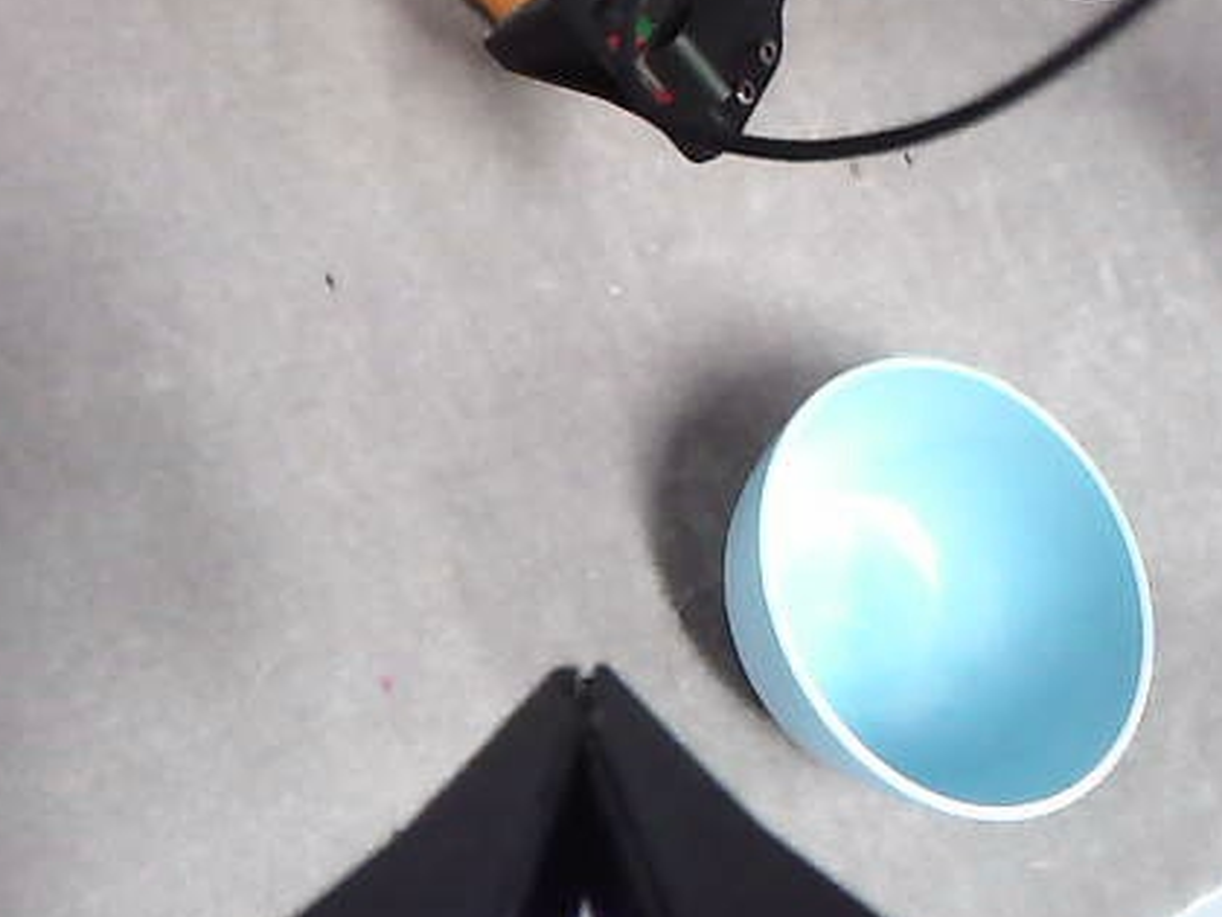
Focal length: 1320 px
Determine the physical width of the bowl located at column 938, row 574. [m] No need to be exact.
0.12
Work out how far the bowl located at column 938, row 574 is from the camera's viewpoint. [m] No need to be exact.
0.39
